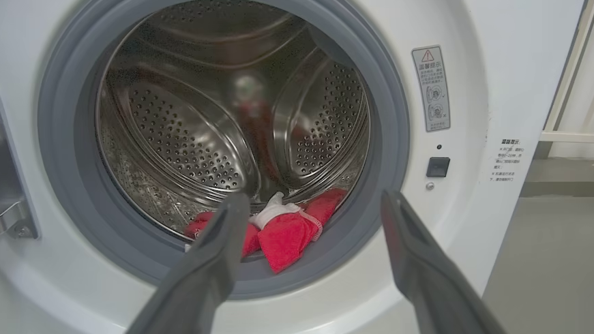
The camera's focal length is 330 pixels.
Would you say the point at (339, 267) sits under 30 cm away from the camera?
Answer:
no
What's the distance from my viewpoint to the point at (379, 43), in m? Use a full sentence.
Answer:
From where the picture was taken, the point at (379, 43) is about 0.294 m away.
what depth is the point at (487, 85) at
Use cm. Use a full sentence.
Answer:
The point at (487, 85) appears at a camera distance of 29.9 cm.
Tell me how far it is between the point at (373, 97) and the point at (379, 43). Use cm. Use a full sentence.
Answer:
From the point at (373, 97) to the point at (379, 43) it is 4.9 cm.
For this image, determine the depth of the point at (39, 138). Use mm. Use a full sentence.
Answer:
The range from the camera to the point at (39, 138) is 294 mm.
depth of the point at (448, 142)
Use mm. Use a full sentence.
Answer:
The point at (448, 142) has a depth from the camera of 338 mm.
